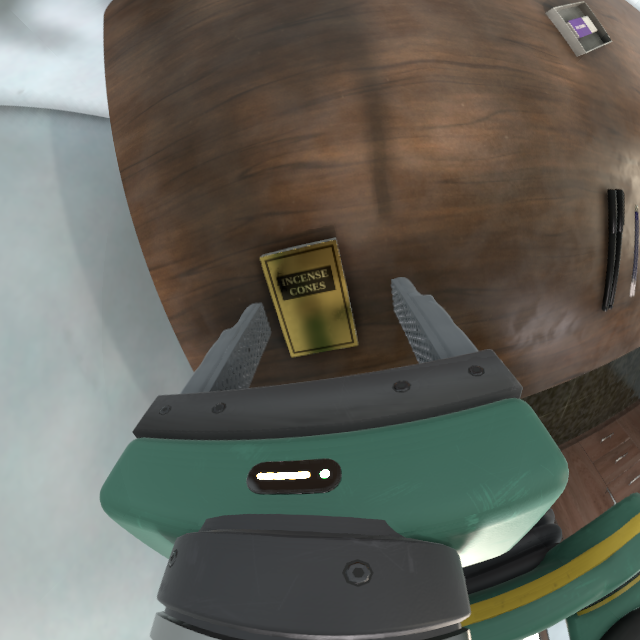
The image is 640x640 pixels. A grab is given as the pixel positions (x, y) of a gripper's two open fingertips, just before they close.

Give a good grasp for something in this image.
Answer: [[541, 20], [573, 30]]

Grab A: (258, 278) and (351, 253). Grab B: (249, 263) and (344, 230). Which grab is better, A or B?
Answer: A

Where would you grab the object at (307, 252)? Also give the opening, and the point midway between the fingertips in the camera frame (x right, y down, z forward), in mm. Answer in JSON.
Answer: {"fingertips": [[265, 309], [360, 290]], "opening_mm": 85, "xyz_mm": [-7, -17, 237]}

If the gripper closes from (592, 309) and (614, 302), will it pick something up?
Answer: No

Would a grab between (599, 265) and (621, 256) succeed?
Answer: Yes

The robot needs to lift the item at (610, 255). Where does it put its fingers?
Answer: [[598, 241], [624, 236]]

